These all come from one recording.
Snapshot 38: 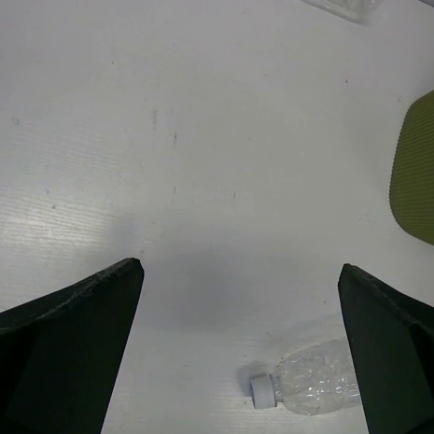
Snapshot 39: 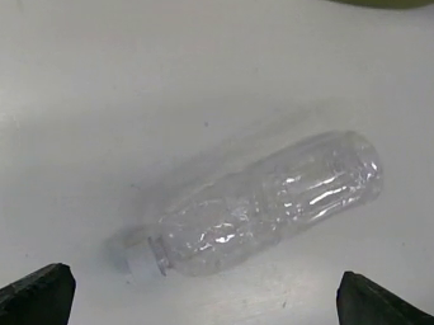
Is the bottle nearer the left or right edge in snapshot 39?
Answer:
Right.
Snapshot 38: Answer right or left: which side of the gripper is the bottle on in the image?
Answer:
Right.
